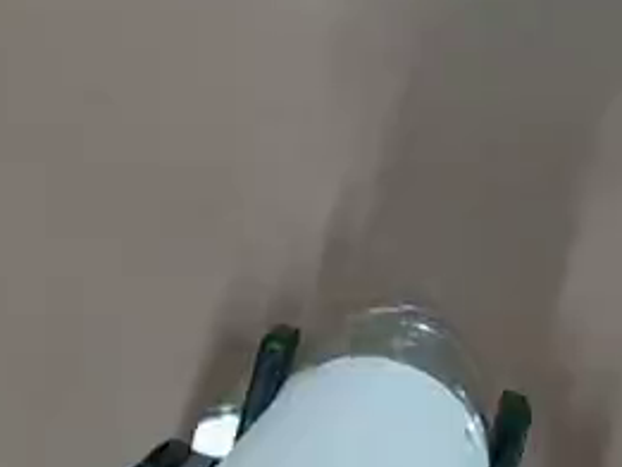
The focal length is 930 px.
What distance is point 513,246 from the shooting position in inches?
11.39

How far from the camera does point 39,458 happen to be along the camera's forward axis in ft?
1.06

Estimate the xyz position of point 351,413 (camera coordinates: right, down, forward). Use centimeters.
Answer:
(0.7, 3.3, 16.7)

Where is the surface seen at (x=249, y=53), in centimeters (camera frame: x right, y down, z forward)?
(-1.9, -5.7, 29.5)

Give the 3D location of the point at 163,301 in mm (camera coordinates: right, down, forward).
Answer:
(-49, 23, 310)

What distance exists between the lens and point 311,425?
15.9 cm

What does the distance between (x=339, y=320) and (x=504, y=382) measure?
57 mm

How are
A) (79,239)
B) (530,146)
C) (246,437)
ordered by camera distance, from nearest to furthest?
1. (246,437)
2. (530,146)
3. (79,239)

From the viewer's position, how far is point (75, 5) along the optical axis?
30.2 centimetres

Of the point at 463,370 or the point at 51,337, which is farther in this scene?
the point at 51,337

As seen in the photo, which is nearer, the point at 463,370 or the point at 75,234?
the point at 463,370

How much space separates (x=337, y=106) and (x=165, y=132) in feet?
0.19

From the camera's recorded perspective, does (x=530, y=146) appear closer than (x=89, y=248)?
Yes

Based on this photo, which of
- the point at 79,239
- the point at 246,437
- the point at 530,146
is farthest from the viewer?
the point at 79,239

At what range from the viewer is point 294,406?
17.4 centimetres

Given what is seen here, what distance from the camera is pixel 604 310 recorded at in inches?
11.32

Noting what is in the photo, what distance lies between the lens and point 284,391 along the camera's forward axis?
0.19 m

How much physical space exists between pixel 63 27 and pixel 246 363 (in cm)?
12.5

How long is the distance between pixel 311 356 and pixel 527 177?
0.291ft

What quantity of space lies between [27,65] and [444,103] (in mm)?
137

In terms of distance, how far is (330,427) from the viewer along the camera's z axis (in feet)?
0.52

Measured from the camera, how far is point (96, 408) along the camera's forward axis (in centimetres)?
31.8

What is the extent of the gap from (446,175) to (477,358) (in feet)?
0.20
